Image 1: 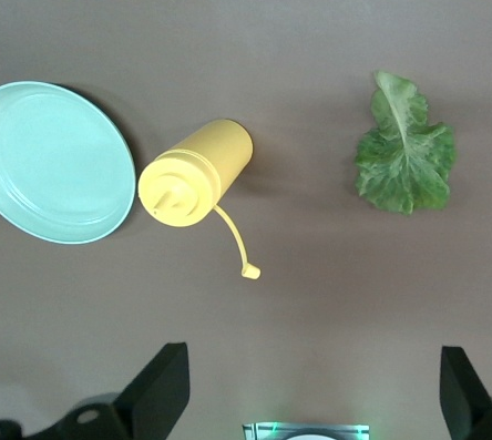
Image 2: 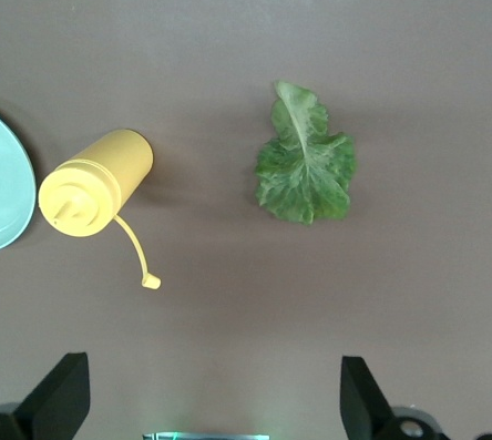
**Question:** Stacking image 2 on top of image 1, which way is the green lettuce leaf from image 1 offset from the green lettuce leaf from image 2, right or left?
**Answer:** right

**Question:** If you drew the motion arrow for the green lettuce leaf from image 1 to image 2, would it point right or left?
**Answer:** left

